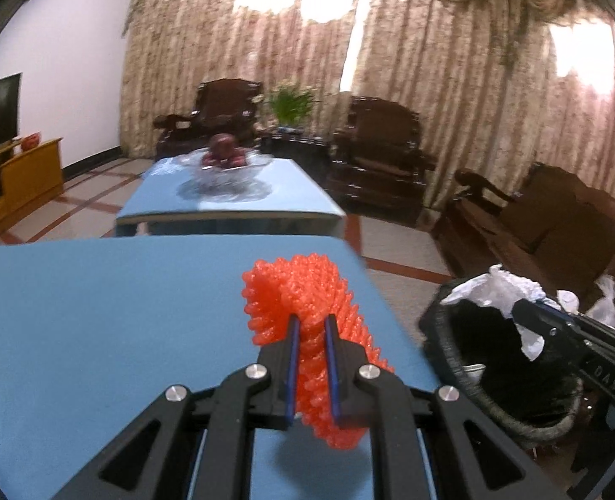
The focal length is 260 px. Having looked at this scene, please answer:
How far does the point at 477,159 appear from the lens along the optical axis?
2.355 meters

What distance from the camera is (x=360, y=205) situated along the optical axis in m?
2.085

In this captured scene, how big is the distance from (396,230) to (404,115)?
4.149 feet

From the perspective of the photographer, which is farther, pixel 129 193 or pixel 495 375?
pixel 129 193

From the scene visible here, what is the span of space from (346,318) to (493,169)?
311.6 centimetres

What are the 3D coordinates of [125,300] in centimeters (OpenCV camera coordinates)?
(-25.5, 6.8, 29.3)

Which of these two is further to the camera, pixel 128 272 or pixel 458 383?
pixel 128 272

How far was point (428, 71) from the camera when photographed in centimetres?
201.7

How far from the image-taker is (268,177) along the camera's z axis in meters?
0.835

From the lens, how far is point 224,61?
87.66 inches

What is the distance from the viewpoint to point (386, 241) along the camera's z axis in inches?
67.65

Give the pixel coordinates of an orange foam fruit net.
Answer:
(311,304)

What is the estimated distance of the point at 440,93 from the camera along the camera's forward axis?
2.108 metres

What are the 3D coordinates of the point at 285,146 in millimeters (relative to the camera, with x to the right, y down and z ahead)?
(-197, -910, 2147)

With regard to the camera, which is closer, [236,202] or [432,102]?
[236,202]

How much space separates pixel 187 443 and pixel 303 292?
0.086 m

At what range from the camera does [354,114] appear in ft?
7.475

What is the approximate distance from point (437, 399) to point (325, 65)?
9.403 feet
